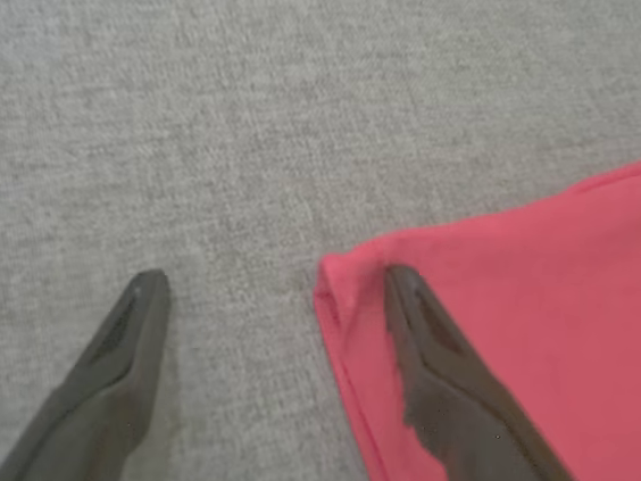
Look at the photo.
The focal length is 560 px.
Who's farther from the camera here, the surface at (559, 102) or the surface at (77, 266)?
The surface at (559, 102).
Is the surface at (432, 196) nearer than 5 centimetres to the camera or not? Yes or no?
No.
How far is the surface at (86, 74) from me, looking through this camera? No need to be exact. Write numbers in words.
Eleven centimetres.
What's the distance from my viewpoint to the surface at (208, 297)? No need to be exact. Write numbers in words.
Ten centimetres.
